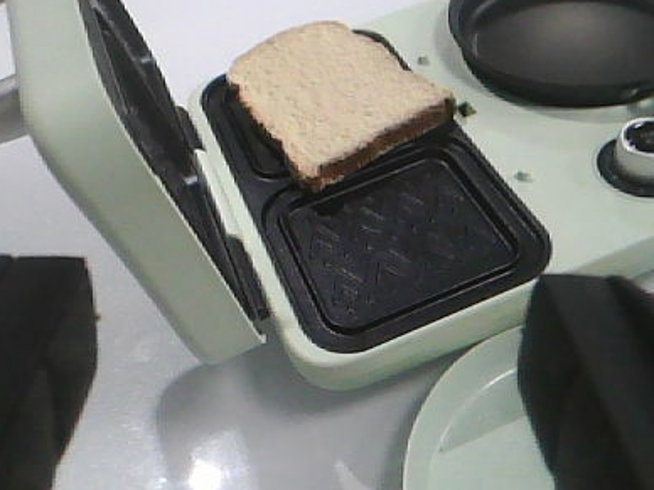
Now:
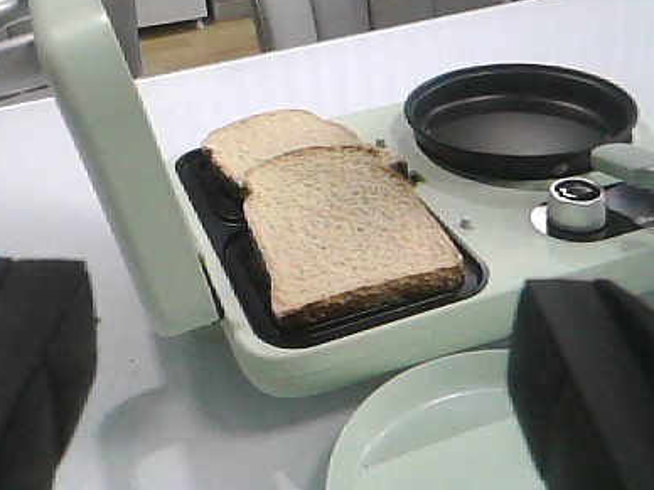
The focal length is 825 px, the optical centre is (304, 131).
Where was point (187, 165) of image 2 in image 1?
[213, 100]
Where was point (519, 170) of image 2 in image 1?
[583, 98]
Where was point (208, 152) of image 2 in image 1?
[234, 87]
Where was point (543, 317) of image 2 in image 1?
on the gripper
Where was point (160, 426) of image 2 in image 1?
[216, 408]
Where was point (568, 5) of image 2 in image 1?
out of view
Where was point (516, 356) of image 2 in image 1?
on the gripper
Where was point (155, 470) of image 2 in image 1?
[215, 460]
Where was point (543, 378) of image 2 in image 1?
on the gripper
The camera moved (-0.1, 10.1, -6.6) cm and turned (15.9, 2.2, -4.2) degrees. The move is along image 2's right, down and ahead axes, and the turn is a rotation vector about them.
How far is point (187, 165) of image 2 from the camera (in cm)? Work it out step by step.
In image 1: (213, 100)
Lens distortion: small
Corrected for the turn = (213, 100) rotated by (-15.9, -2.2, 4.2) degrees = (172, 325)
Disparity in y = 325 - 165 = 160 px
Pixels from centre = 325 - 131 = 194 px
Depth = (focal length * move down - pixels from centre * move ahead) / disparity = (825 * 10.1 - 194 * (-6.6)) / 160 = (8332.5 - (-1280.4)) / 160 = 9612.9 / 160 = 60.1 cm
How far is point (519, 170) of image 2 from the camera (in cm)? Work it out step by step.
In image 1: (583, 98)
Lens distortion: small
Corrected for the turn = (583, 98) rotated by (-15.9, -2.2, 4.2) degrees = (549, 350)
Disparity in y = 350 - 170 = 180 px
Pixels from centre = 350 - 131 = 219 px
Depth = (focal length * move down - pixels from centre * move ahead) / disparity = (825 * 10.1 - 219 * (-6.6)) / 180 = (8332.5 - (-1445.4)) / 180 = 9777.9 / 180 = 54.3 cm
